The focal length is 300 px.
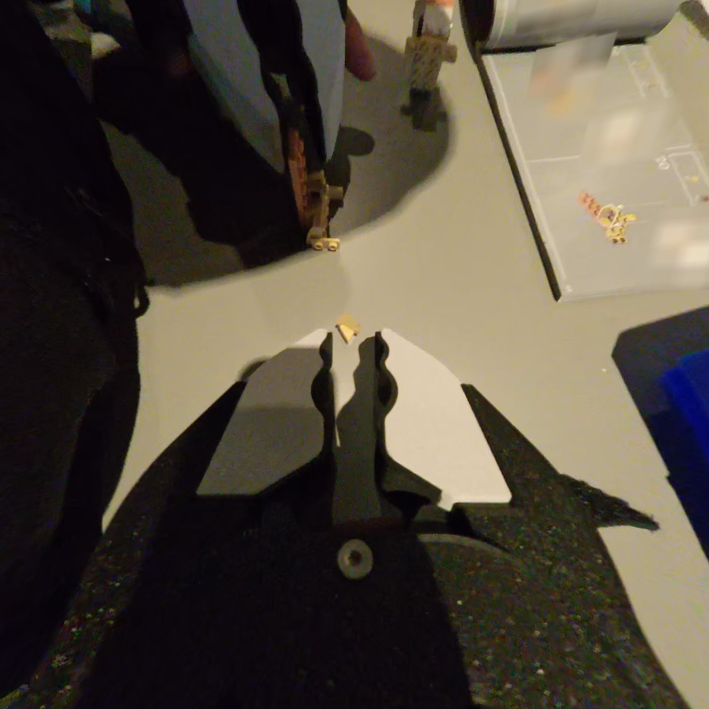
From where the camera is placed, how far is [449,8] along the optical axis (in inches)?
6.82

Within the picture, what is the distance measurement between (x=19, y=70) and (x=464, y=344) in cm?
22.4

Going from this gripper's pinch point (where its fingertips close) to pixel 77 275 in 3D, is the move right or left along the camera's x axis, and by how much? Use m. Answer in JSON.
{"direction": "left", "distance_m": 0.113}

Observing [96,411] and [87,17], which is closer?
[96,411]

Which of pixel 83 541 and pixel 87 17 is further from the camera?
pixel 87 17

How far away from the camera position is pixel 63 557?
0.12 m

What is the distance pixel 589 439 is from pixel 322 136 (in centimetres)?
20.7

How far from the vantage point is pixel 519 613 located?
4.4 centimetres

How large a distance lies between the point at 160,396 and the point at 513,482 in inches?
6.15

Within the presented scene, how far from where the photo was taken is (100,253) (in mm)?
147

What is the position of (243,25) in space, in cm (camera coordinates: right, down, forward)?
(-4.6, -13.6, 12.3)

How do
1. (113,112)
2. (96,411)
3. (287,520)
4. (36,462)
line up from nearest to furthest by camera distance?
(287,520)
(36,462)
(96,411)
(113,112)

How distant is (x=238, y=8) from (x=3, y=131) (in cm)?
10.0

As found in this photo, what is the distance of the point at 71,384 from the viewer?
0.11 meters

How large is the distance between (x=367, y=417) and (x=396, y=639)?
0.359 feet

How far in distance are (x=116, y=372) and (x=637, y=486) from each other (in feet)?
0.88

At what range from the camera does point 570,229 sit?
17.8cm

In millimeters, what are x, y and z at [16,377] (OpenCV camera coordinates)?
(-105, 7, 93)

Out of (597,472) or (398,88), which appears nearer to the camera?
(597,472)

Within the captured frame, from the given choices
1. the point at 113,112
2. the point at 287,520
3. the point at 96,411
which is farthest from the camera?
the point at 113,112

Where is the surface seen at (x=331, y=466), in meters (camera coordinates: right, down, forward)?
(-0.011, 0.054, 0.144)

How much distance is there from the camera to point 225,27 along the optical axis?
0.12m

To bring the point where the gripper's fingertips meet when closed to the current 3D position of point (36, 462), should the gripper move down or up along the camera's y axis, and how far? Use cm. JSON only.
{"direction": "down", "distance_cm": 4.5}

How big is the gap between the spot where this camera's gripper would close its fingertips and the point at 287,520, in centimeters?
9.6

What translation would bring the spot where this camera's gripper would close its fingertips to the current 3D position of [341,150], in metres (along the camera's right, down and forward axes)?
(-0.009, -0.120, 0.045)

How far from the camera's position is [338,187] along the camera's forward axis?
0.570ft

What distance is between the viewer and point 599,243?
0.18 meters
